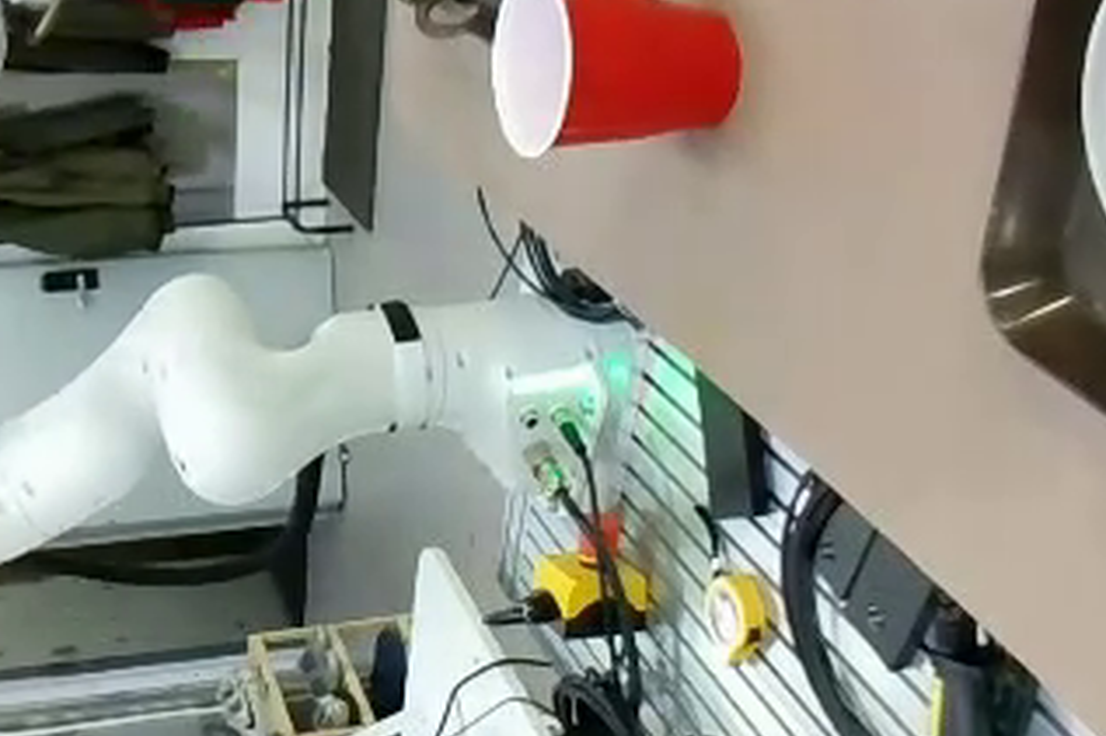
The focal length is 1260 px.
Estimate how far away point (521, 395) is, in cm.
108.9
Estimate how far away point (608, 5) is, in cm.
59.0
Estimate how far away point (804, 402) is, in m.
0.60
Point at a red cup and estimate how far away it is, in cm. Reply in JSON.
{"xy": [598, 64], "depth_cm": 58.3}
